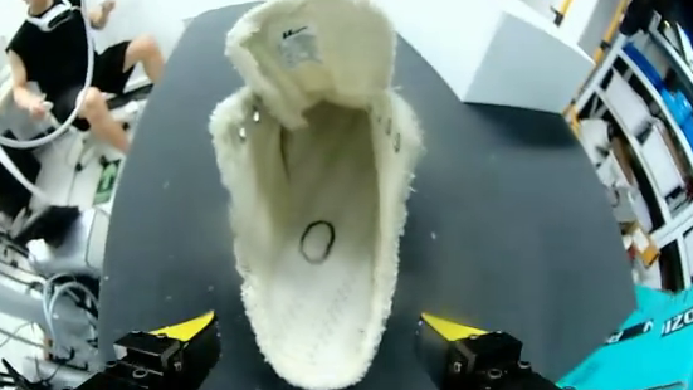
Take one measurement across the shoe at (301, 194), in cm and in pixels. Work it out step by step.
Actual size ≈ 8.7 cm
Edge pixels: (229, 209), (414, 173)
Apparent size = √((414 - 229)² + (209 - 173)²) = 188 px
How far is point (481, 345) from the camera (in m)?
0.065
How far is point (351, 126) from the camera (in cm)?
21.9
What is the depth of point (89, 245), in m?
0.617
